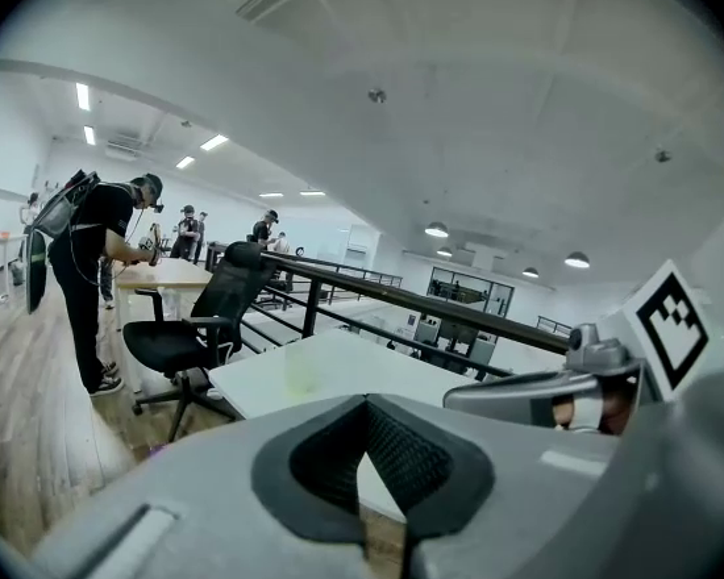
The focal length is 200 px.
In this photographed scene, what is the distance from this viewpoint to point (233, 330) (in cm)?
103.6

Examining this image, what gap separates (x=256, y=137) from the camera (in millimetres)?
1833

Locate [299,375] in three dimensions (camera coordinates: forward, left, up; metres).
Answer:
(0.424, 0.145, -0.198)

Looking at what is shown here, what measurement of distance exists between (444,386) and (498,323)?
364mm

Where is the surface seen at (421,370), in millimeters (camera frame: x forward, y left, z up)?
(697, -227, -306)

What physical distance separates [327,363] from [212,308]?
39.24 inches

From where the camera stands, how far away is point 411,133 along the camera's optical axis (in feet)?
8.601

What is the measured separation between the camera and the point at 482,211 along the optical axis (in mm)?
4488

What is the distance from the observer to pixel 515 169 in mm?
2707

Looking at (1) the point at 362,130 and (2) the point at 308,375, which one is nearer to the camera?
(2) the point at 308,375

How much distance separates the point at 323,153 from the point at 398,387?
314.0 centimetres

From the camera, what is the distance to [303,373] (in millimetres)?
428

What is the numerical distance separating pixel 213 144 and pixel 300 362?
4556mm

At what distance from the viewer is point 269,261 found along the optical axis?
125.9cm

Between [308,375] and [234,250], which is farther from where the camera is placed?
[234,250]

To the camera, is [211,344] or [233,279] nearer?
[211,344]

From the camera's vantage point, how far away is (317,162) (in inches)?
105.07

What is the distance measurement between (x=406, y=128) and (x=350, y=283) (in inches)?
115.11

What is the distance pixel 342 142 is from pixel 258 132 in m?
1.267

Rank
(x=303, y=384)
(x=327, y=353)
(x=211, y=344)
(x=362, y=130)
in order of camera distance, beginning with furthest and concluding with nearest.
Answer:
1. (x=362, y=130)
2. (x=211, y=344)
3. (x=327, y=353)
4. (x=303, y=384)

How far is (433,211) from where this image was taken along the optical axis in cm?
510.6

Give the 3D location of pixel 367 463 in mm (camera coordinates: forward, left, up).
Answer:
(281, -10, -311)

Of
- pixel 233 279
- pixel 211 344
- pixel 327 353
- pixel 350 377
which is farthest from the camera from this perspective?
pixel 233 279
